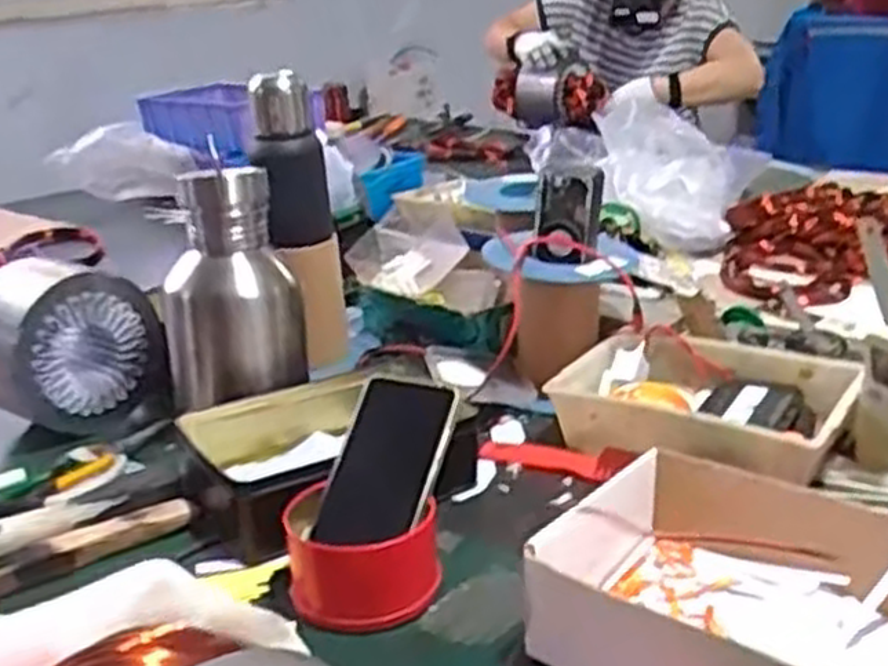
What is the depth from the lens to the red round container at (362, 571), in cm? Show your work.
Opposite edges: (287, 556), (440, 556)
True size parallel to the image plane ≈ 10.6 cm
Size in the image = 440 − 287 = 153 px
Focal length ≈ 990 px
Depth = focal length × true size / size in the image = 990 × 10.6 / 153 = 68.6 cm
